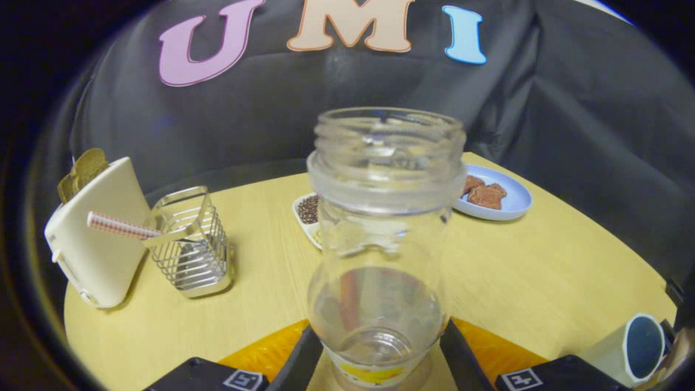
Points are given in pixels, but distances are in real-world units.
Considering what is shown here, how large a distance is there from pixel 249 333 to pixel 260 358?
0.116 meters

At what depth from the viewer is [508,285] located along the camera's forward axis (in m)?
0.207

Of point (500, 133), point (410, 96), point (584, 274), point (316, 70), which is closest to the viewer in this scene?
point (584, 274)

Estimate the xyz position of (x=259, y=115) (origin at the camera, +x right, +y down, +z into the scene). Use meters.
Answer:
(-0.233, -0.240, 0.569)

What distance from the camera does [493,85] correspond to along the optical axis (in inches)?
27.32

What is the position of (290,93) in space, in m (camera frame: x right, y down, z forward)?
(-0.157, -0.306, 0.564)

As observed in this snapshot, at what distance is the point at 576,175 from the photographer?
2.096 ft

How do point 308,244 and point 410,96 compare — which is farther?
point 410,96

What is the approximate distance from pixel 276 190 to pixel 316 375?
0.372 meters

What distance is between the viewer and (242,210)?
38.6 cm

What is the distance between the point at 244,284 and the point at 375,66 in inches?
25.75

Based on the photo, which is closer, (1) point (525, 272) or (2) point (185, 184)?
(1) point (525, 272)

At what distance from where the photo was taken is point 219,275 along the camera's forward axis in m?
0.216

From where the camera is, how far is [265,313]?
19.8cm

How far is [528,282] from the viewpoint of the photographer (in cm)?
20.4

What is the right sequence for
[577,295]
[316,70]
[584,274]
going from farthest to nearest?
1. [316,70]
2. [584,274]
3. [577,295]

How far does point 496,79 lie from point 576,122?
389 mm

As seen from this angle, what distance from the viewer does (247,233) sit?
0.327m

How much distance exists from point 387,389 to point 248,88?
2.248ft

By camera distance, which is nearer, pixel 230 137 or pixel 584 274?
pixel 584 274

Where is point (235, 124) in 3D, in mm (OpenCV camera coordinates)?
(-297, -218, 558)

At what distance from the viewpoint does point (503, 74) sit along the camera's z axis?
26.86 inches

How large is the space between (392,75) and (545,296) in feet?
2.257
